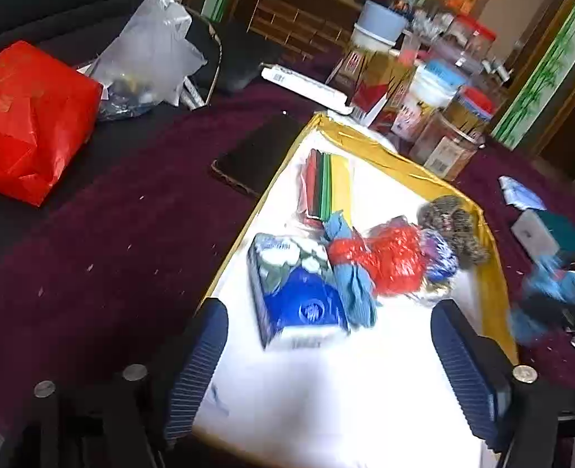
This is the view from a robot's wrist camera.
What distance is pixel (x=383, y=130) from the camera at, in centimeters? 48.9
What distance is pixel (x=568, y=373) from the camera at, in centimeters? 27.6
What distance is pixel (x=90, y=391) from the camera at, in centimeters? 7.0
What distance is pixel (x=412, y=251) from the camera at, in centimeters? 25.9
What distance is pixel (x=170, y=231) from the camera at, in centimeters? 24.1
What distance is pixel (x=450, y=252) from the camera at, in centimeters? 29.4
